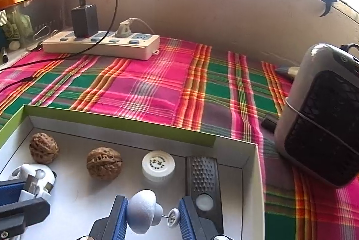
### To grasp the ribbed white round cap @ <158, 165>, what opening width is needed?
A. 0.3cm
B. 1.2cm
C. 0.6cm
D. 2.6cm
D

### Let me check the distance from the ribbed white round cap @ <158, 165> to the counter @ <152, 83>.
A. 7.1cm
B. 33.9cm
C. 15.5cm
C

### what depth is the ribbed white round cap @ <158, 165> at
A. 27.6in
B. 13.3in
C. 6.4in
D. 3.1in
C

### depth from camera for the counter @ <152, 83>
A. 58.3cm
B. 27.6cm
B

